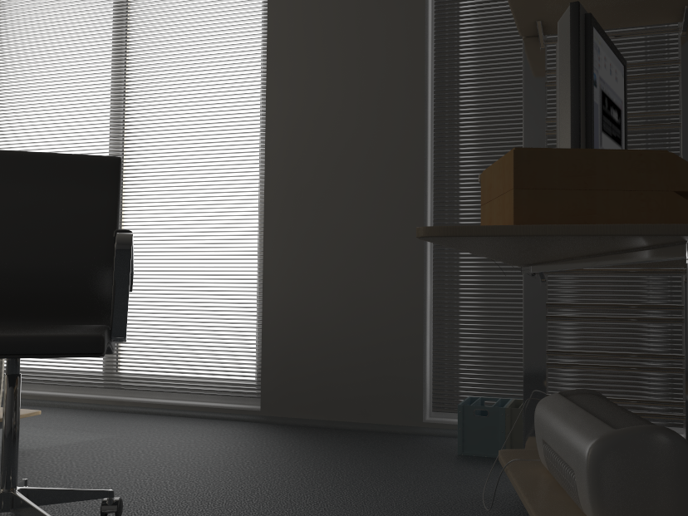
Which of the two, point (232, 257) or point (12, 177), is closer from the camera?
point (12, 177)

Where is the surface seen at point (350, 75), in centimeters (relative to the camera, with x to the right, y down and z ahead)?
(3, -87, 348)

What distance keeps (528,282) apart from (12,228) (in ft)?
5.10

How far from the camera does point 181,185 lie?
3.84 meters

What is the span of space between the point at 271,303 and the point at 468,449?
3.95 feet

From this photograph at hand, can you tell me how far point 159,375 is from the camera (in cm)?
382

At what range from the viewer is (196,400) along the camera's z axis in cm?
384

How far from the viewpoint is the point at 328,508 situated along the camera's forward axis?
7.09 ft

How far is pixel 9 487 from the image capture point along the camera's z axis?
74.7 inches

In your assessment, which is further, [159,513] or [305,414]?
[305,414]

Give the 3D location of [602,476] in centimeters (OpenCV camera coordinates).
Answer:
(38, 32, 109)

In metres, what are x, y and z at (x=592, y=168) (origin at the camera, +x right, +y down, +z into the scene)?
(0.36, -0.13, 1.04)

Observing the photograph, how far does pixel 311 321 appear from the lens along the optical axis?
3490mm

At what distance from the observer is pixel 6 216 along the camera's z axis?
2.14 metres

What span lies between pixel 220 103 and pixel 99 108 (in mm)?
855

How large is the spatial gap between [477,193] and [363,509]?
1.64 meters

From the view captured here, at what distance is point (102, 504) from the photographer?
2.04 metres

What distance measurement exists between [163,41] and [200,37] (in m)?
0.22

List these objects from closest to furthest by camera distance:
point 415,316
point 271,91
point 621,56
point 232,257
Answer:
point 621,56 → point 415,316 → point 271,91 → point 232,257

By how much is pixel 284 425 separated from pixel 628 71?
86.8 inches

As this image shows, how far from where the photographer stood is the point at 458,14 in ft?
11.1

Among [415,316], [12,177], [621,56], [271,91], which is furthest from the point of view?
[271,91]

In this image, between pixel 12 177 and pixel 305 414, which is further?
pixel 305 414
